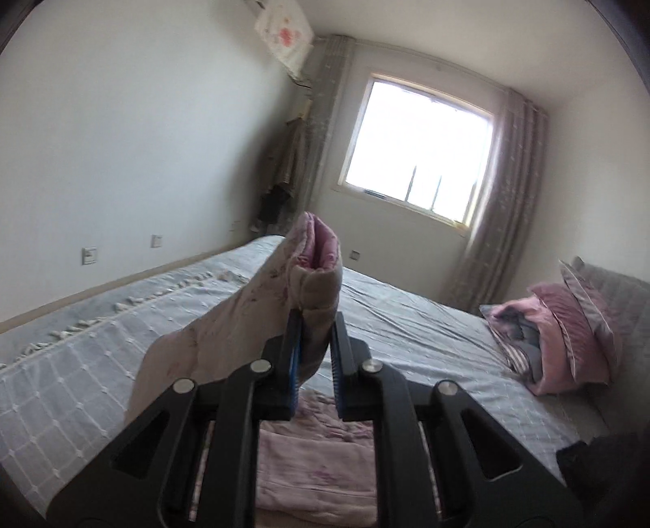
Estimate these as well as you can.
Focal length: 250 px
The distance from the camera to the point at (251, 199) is 2.30 metres.
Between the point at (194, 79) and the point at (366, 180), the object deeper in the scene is the point at (366, 180).
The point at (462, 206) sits 2.29 metres from the camera.
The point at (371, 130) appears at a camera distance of 2.36 metres.
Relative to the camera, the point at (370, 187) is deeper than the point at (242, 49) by 1.24 metres.
